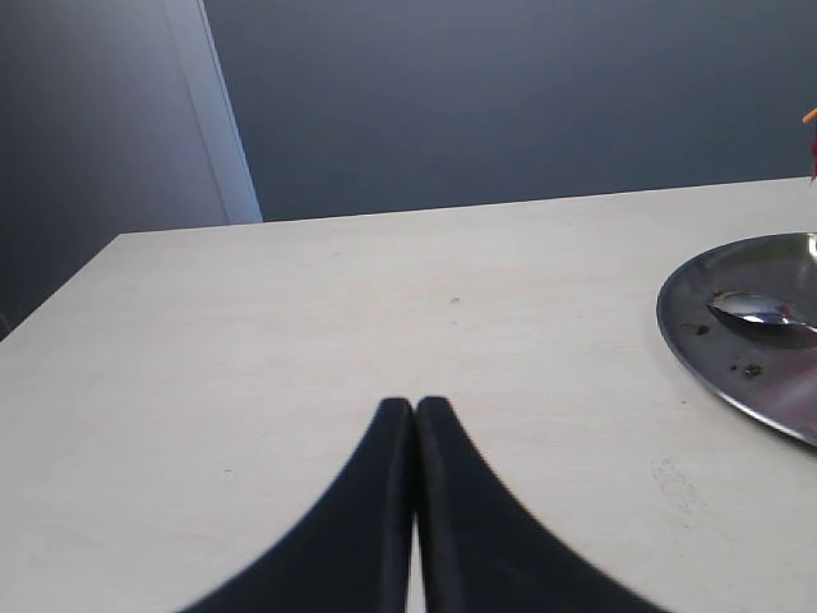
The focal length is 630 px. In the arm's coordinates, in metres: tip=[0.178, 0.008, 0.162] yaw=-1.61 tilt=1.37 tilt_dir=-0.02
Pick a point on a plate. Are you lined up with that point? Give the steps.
Plate: at (714, 346)
Where the gripper would land, going straight down: below the image
Error right in the image ≈ 0.190 m
Error up in the image ≈ 0.257 m
Image right, in the arm's axes = (cos(yaw), sin(yaw)) = (cos(-1.61), sin(-1.61)) = (-0.039, -0.999)
Image up, in the arm's axes = (-sin(yaw), cos(yaw)) = (0.999, -0.039)
Move = error right × image right + error up × image up = 0.190 × (-0.039, -0.999) + 0.257 × (0.999, -0.039) = (0.249, -0.200) m
Target = tip + move = (0.178, 0.008) + (0.249, -0.200) = (0.427, -0.192) m
Distance to move = √(0.249² + (-0.200)²) = 0.319 m
Lined up (within 0.02 m)? 0.319 ≥ 0.02, so no
